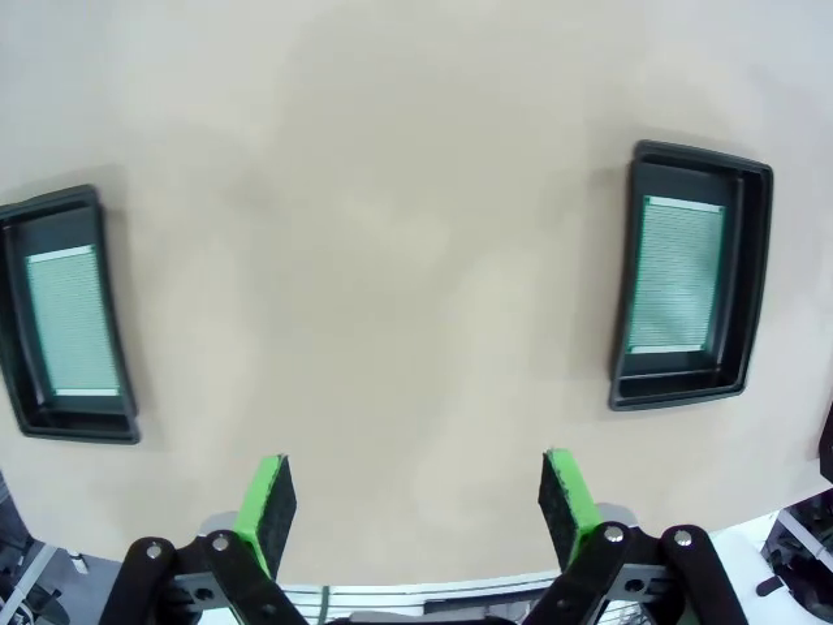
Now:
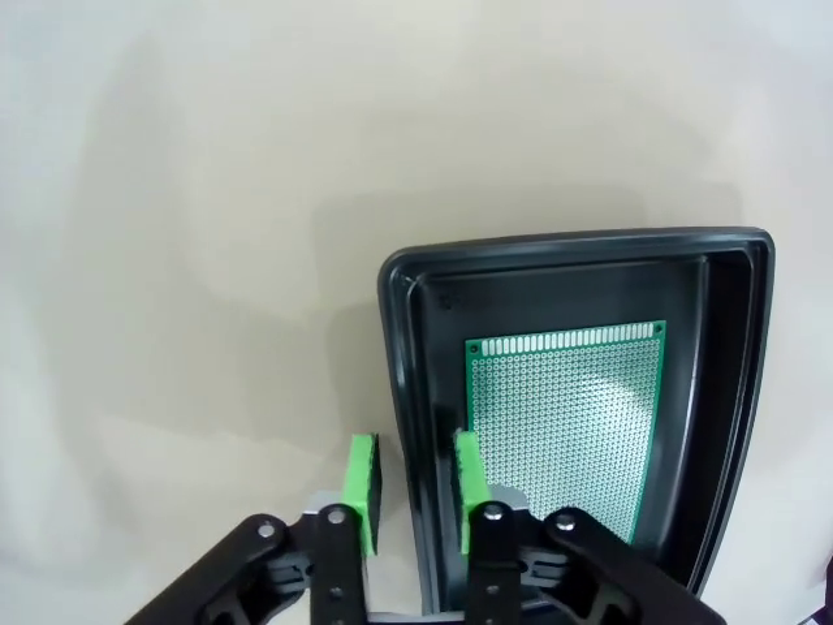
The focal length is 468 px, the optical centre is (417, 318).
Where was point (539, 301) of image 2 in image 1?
[674, 183]
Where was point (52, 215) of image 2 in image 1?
[444, 84]
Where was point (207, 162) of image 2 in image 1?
[545, 84]
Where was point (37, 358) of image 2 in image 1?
[403, 165]
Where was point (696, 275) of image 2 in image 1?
[739, 189]
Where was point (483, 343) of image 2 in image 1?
[651, 197]
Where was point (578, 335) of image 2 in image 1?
[690, 203]
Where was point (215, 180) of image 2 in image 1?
[548, 94]
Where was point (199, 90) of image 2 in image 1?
[544, 50]
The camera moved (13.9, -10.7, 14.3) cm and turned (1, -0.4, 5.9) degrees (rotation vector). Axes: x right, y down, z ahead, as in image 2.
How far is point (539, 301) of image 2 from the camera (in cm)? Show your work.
Same point in image 1: (674, 183)
Lens distortion: too large to triangulate
Depth by eye ≈ 15.7 cm
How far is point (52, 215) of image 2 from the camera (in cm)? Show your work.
Same point in image 1: (444, 84)
Lens distortion: too large to triangulate
Depth by eye ≈ 13.3 cm
